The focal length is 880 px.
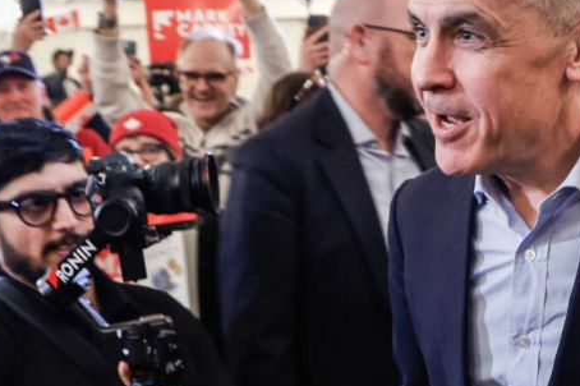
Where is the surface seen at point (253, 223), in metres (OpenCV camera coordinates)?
(-0.09, 0.08, 2.24)

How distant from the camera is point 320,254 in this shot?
226cm

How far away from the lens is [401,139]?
2.46 metres

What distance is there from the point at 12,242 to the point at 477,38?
1090 mm

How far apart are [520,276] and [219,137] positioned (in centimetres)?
319

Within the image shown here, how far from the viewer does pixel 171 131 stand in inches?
141

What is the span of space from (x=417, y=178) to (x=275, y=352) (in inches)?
31.4

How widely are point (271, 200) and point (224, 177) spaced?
1.91 metres

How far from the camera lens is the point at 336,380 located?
226 cm

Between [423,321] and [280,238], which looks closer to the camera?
[423,321]

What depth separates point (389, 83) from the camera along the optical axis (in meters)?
2.36

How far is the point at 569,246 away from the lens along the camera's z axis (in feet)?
4.29

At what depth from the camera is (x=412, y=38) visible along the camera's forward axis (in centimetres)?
239

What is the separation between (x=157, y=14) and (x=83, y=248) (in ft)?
19.1

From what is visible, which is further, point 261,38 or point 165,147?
point 261,38

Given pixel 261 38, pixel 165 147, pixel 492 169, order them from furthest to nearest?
pixel 261 38 > pixel 165 147 > pixel 492 169

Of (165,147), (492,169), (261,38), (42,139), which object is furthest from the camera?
(261,38)

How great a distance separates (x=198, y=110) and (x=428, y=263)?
3.16 metres

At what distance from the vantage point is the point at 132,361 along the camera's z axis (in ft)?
4.67

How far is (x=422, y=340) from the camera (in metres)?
1.44

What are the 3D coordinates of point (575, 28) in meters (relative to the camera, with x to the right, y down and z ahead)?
(0.42, -0.24, 1.30)

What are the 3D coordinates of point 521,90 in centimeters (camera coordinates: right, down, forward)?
(34, -15, 128)

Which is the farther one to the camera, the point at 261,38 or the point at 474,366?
the point at 261,38
